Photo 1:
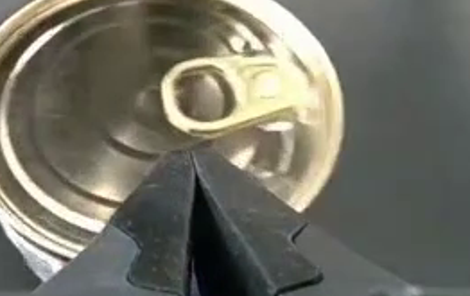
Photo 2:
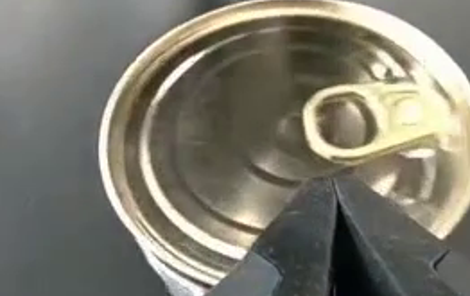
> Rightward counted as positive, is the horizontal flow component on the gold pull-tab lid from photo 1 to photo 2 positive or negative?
Positive
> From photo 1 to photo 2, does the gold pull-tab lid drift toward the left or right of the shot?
Right
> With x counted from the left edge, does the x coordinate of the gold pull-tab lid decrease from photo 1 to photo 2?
No
